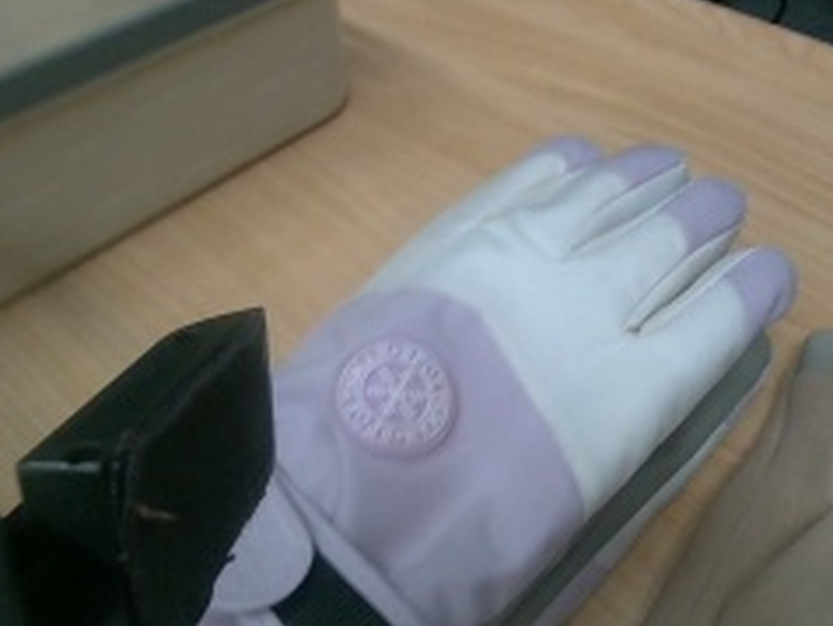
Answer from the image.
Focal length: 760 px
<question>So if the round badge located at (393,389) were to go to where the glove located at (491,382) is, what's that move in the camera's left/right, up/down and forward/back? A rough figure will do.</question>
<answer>right: 2 cm, up: 0 cm and forward: 0 cm</answer>
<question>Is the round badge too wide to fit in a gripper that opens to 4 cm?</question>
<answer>nope</answer>
